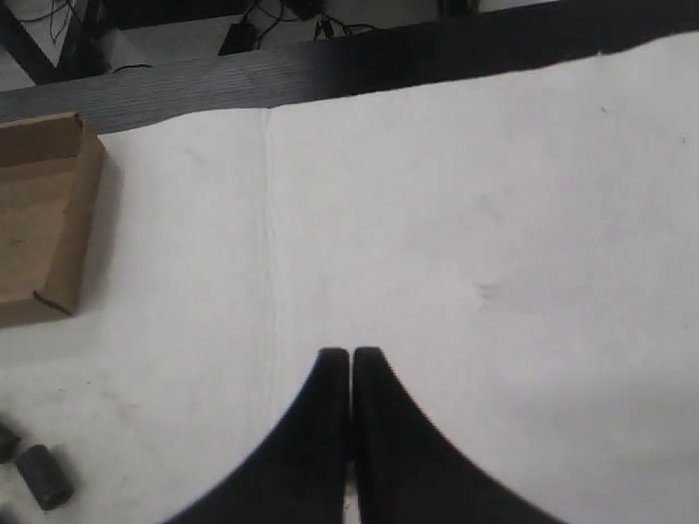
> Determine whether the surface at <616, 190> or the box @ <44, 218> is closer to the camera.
The surface at <616, 190>.
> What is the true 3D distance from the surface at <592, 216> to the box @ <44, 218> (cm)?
39.7 centimeters.
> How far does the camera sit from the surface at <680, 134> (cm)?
35.3 centimeters.
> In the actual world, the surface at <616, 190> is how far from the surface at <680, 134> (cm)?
5.6 centimeters.
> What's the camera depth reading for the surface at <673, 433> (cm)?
27.7 centimeters.
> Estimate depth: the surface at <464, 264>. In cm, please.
34.3 centimeters.
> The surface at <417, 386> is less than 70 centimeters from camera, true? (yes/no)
Yes.
